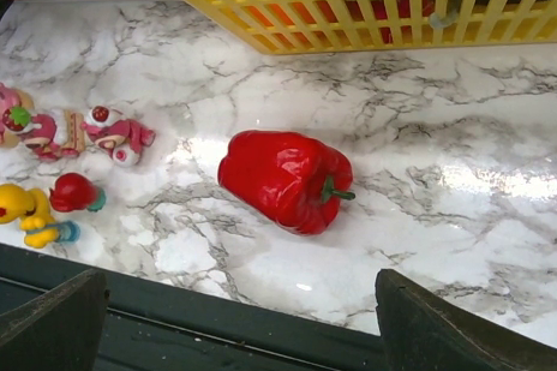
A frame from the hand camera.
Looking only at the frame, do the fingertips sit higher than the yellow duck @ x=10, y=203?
No.
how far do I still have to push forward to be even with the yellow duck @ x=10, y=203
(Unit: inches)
The yellow duck @ x=10, y=203 is 7.8 in ahead.
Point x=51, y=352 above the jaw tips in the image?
No.
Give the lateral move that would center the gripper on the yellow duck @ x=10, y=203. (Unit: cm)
About 21.3 cm left.
